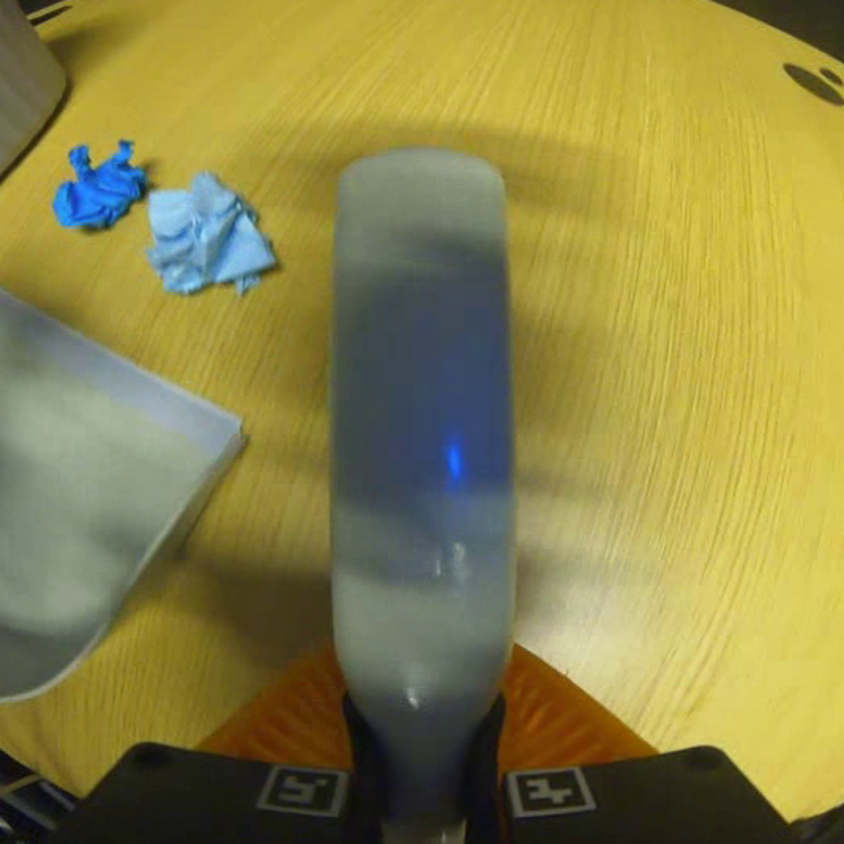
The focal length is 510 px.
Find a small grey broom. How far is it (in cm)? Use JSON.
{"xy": [420, 423], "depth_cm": 8.6}
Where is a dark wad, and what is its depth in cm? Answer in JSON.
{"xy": [97, 190], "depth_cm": 17.0}
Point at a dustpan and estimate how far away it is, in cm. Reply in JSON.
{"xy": [11, 486], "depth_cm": 17.4}
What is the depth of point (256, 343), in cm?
18.0
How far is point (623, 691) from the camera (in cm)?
16.1
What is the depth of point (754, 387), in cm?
17.9
